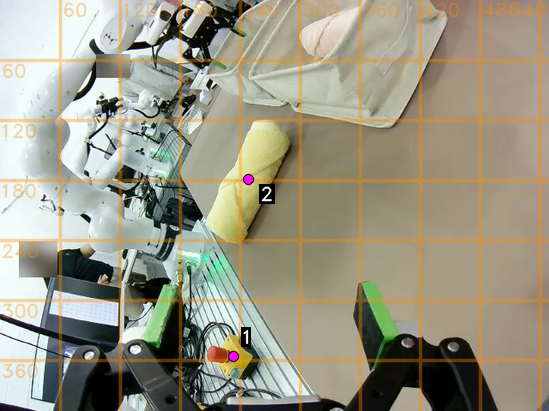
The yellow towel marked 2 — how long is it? Around 22.1 cm, longest side.
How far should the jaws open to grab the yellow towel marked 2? Around 7.8 cm, I'd say.
